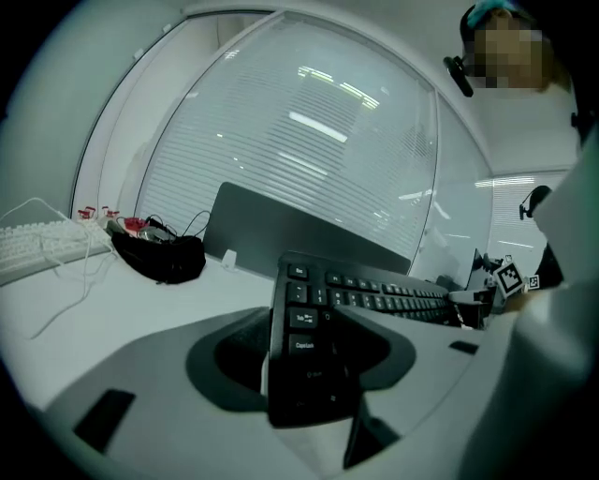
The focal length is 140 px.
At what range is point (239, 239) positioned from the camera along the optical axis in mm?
406

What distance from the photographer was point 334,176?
467 mm

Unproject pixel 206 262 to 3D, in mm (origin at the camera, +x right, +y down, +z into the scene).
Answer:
(-284, 69, 374)

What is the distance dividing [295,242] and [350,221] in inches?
8.65

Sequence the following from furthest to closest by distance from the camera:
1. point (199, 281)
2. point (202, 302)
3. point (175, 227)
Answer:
point (175, 227), point (199, 281), point (202, 302)

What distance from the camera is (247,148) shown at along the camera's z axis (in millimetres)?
405

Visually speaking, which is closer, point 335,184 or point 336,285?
point 336,285

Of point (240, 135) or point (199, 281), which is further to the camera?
point (240, 135)

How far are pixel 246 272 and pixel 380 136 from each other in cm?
75.2

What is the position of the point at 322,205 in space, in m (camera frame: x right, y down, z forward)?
(0.073, -0.116, 0.471)

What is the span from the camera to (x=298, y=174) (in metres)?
0.45

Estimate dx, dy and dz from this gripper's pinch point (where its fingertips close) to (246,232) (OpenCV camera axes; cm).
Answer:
(-17.1, -7.7, 29.7)

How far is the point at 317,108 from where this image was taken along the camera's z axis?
0.42 metres

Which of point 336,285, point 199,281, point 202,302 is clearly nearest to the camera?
point 336,285

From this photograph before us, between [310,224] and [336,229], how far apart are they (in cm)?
8.9

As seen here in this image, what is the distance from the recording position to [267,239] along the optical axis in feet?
1.38

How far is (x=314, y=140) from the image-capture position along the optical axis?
1.444 ft

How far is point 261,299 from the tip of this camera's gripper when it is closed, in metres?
0.27

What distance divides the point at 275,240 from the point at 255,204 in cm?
12.2

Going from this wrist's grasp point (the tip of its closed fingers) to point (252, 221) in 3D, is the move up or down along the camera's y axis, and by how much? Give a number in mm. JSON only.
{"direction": "up", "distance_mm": 107}

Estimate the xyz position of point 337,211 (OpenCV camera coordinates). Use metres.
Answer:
(0.127, -0.100, 0.483)

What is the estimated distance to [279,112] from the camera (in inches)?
15.90

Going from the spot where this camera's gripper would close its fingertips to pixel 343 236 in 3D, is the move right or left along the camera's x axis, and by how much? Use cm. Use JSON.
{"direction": "right", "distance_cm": 13.4}

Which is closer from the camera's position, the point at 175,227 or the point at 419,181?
the point at 175,227

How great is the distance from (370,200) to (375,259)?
0.23 m

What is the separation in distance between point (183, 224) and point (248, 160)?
0.990ft

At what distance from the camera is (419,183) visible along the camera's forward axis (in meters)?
0.54
